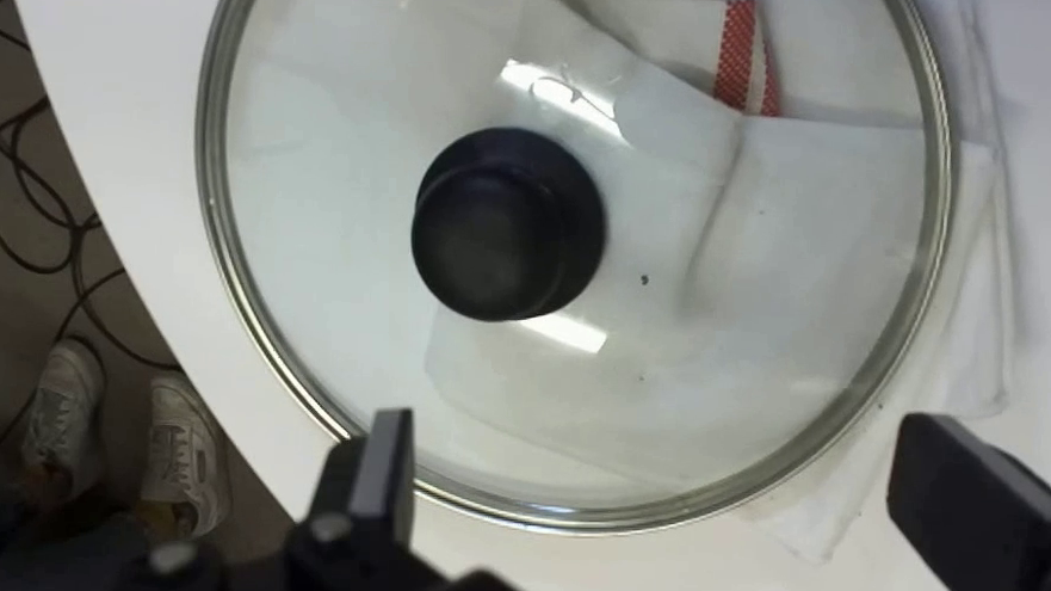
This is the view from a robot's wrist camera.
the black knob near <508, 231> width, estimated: 6 cm.
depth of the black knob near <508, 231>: 24 cm.
